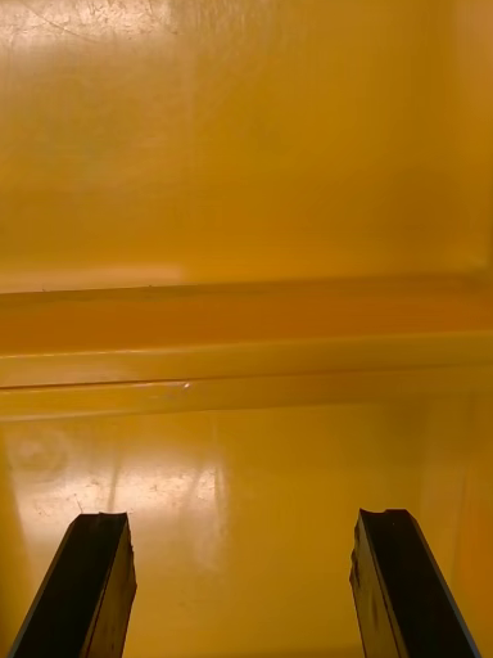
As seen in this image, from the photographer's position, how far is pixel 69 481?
0.300 m

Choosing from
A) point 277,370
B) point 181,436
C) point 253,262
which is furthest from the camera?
point 181,436

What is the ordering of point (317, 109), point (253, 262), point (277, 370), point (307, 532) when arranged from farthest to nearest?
1. point (307, 532)
2. point (253, 262)
3. point (317, 109)
4. point (277, 370)

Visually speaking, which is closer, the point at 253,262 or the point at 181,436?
the point at 253,262

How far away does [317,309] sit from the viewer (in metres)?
0.231

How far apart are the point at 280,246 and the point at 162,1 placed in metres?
0.123

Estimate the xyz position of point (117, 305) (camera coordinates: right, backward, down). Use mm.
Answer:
(-62, -243, -12)

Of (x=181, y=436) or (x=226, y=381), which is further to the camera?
(x=181, y=436)

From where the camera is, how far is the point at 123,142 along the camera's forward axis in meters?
0.231

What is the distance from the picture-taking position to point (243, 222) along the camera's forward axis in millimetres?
248

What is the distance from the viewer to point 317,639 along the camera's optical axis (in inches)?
13.94

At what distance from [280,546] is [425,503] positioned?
0.305 feet

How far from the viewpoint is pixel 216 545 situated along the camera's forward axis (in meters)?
0.321

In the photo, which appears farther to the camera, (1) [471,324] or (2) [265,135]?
(2) [265,135]

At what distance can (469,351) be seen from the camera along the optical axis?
206 millimetres

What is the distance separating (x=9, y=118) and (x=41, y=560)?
0.849ft

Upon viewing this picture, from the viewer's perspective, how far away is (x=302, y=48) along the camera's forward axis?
0.218 meters

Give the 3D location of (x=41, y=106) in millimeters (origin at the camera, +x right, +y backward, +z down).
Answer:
(-95, -224, -103)

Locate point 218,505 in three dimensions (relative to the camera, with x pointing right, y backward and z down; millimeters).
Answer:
(-16, -310, 105)

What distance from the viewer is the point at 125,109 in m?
0.226

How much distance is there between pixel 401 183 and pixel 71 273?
0.171 m

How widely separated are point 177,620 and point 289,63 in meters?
0.340

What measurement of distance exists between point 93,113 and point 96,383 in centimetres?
12.3
